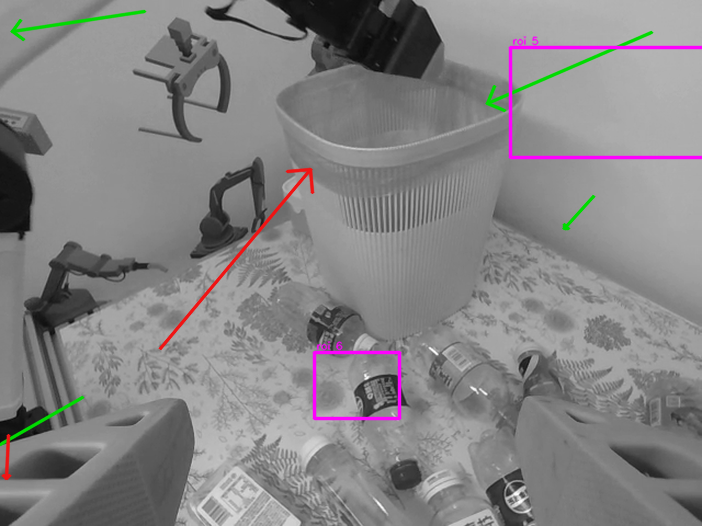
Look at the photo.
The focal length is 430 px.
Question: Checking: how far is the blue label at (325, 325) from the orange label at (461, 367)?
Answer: 17.6 centimetres

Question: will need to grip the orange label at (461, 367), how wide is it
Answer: 5.3 centimetres

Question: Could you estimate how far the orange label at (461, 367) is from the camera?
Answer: 49.1 centimetres

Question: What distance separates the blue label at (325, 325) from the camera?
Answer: 55.7 centimetres

